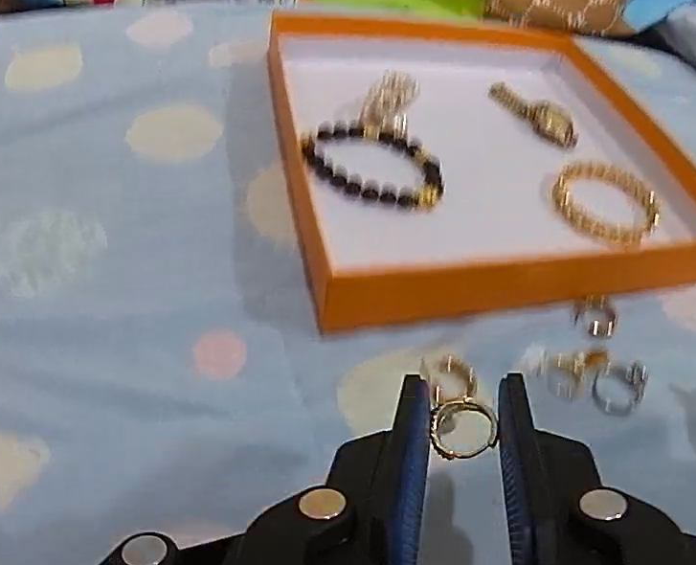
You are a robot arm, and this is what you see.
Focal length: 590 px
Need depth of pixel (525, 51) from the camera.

I'd say 364 mm.

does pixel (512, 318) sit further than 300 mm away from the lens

No.

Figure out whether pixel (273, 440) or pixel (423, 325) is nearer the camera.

Pixel (273, 440), by the look of it.

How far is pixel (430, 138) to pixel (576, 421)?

Around 170 mm, point to point.

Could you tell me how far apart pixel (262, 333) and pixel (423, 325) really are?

I'd say 60 mm.

